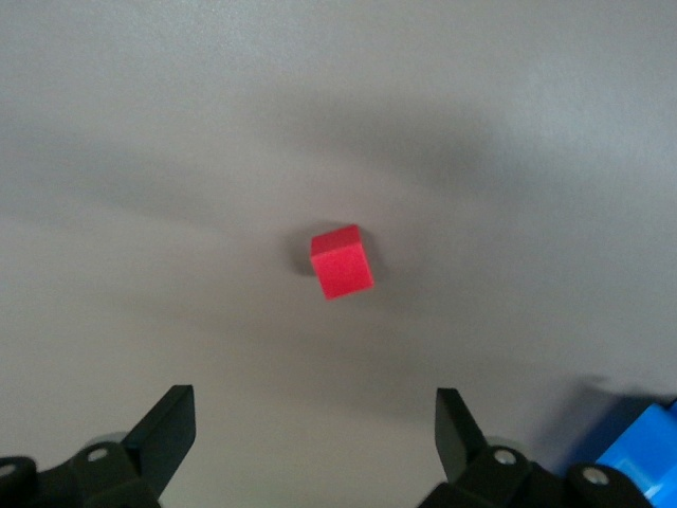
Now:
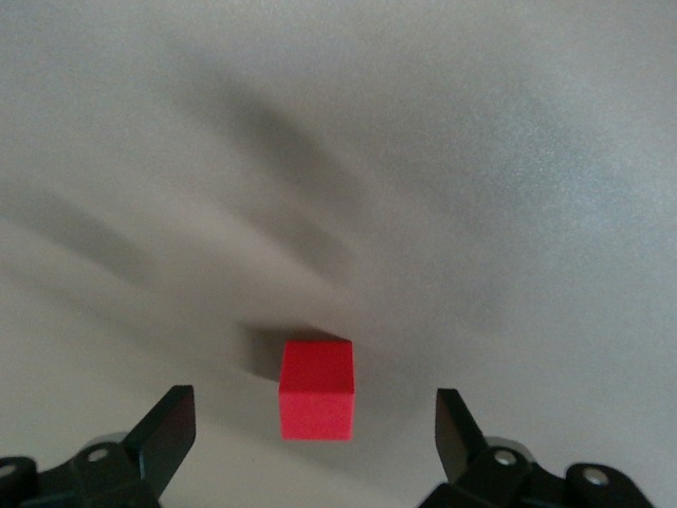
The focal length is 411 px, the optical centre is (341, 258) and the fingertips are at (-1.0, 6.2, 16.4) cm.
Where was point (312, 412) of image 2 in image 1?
[337, 263]
